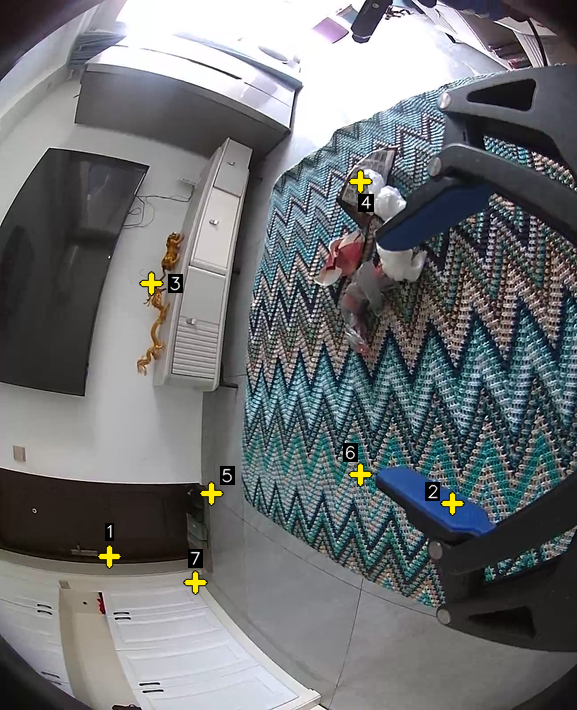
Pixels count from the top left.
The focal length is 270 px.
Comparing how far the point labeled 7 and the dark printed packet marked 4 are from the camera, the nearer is the dark printed packet marked 4.
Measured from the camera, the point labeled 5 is 1.57 m away.
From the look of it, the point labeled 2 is 0.07 m from the camera.
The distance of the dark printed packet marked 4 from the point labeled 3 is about 1.55 m.
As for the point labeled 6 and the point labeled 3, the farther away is the point labeled 3.
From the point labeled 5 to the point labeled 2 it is 1.83 m.
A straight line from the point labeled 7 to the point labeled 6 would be 2.47 m long.
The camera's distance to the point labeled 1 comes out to 1.38 m.
